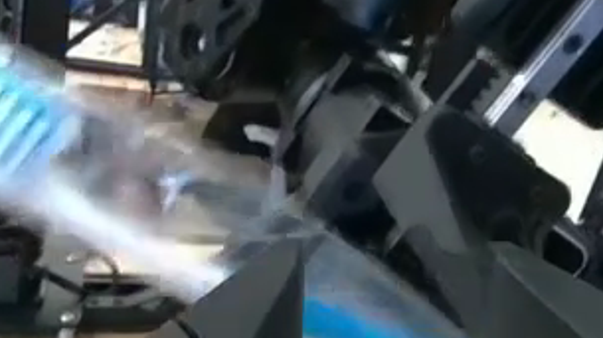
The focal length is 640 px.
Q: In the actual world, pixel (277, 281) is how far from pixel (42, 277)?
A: 53.9 cm
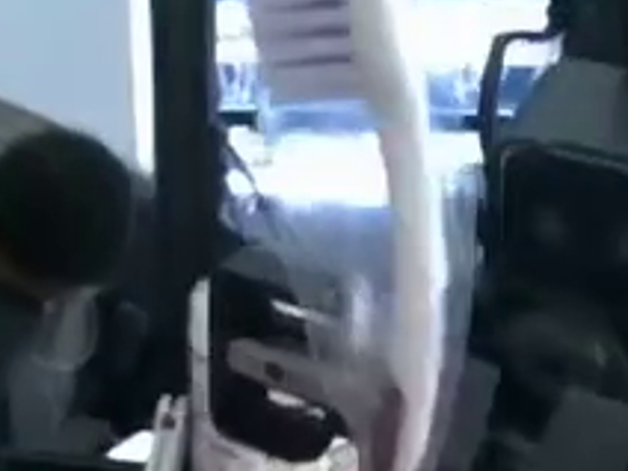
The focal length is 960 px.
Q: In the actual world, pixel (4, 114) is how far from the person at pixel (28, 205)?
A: 11.5 cm
